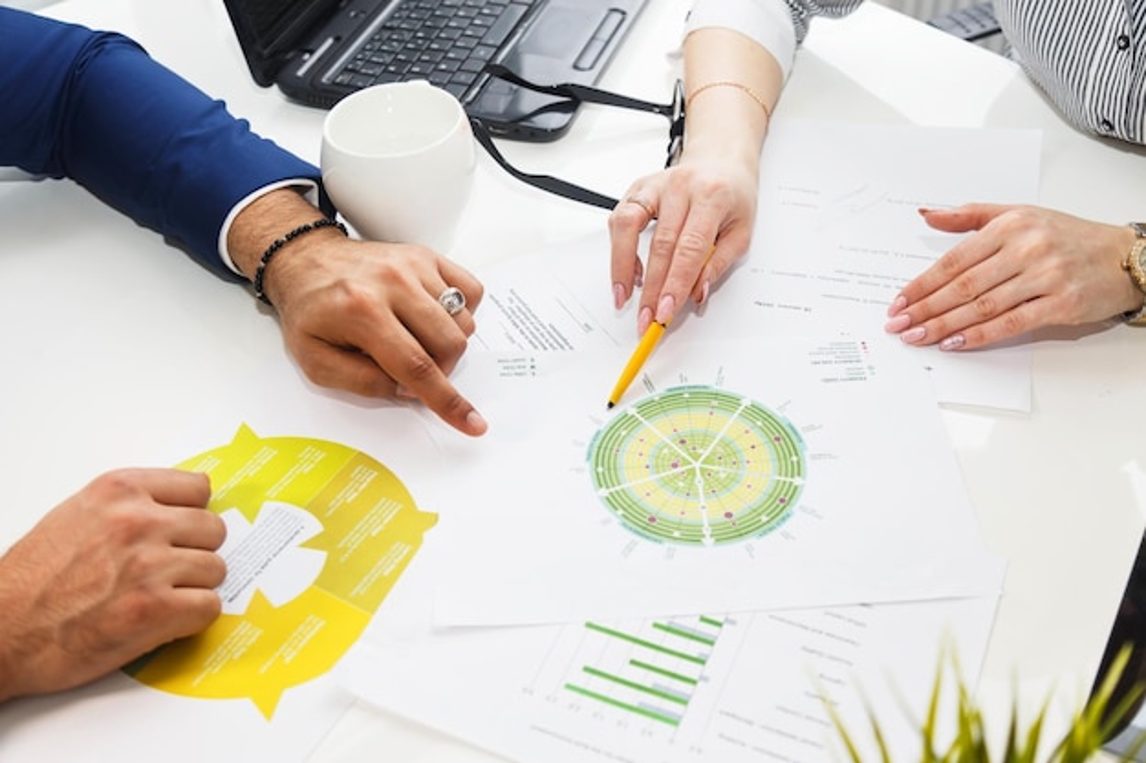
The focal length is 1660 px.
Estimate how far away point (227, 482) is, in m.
0.915
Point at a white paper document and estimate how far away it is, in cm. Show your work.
Location: (703, 487)
Edges: (456, 493), (956, 476)
Size in pixels = sqrt((956 - 456)^2 + (493 - 476)^2) = 500 px
True size ≈ 26.7 cm
Depth = focal length * true size / size in pixels = 1660 * 26.7 / 500 = 88.6 cm
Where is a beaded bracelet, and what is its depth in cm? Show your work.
Location: (282, 244)
Edges: (253, 280), (330, 218)
Size in pixels = sqrt((330 - 253)^2 + (280 - 218)^2) = 99 px
True size ≈ 6.0 cm
Depth = focal length * true size / size in pixels = 1660 * 6.0 / 99 = 100.6 cm
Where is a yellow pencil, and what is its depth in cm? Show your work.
Location: (645, 350)
Edges: (608, 407), (714, 244)
Size in pixels = sqrt((714 - 608)^2 + (407 - 244)^2) = 194 px
True size ≈ 11.2 cm
Depth = focal length * true size / size in pixels = 1660 * 11.2 / 194 = 95.8 cm
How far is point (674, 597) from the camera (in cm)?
83.9
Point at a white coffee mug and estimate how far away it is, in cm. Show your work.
Location: (400, 163)
Edges: (372, 86), (434, 249)
Size in pixels = sqrt((434 - 372)^2 + (249 - 86)^2) = 174 px
True size ≈ 10.6 cm
Depth = focal length * true size / size in pixels = 1660 * 10.6 / 174 = 101.1 cm
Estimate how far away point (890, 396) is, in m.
0.931
